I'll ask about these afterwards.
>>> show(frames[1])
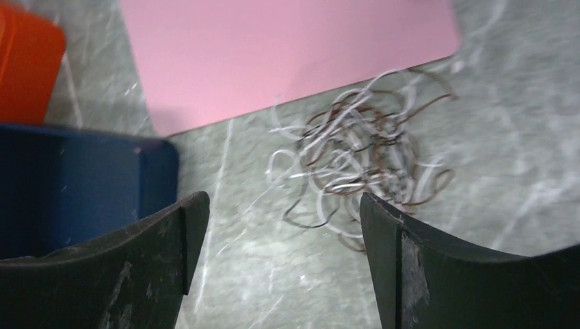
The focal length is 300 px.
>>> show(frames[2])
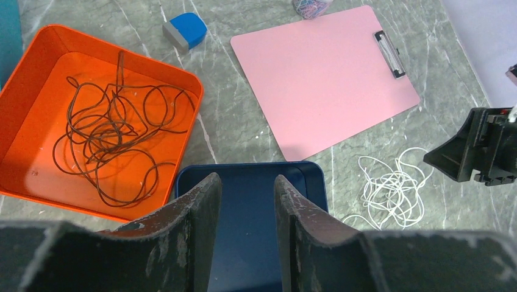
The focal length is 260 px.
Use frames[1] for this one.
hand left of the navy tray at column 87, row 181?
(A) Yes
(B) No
B
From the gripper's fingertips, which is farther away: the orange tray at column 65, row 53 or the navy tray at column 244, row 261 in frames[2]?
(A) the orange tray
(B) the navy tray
A
